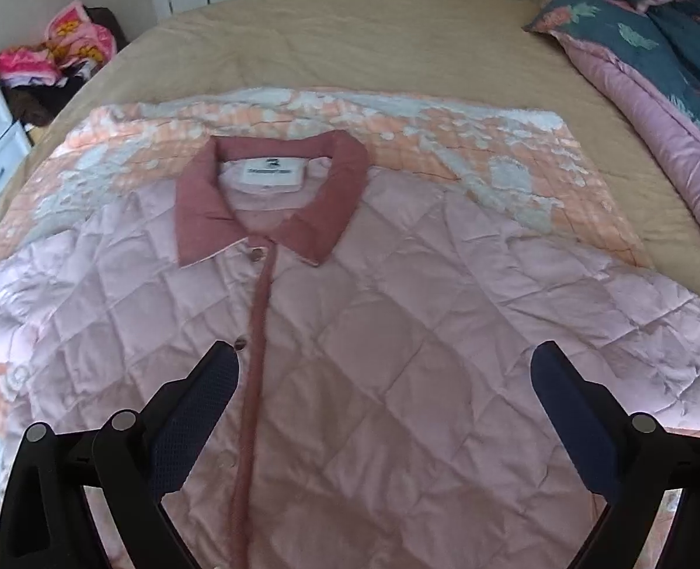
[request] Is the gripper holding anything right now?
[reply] No, its jaws are open and empty
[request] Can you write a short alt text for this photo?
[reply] A pink quilted jacket with a darker collar lies spread out on a bed, seen between two open gripper fingers.
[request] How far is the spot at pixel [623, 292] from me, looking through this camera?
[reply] 28.1 centimetres
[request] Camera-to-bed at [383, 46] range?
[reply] 67.7 centimetres
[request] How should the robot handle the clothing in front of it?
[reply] Pinch the fabric gently, without snagging it
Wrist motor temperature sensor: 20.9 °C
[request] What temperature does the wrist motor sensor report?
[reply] The wrist motor sensor reports 20.9 °C.
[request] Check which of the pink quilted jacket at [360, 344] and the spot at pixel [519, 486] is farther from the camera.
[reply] the pink quilted jacket at [360, 344]
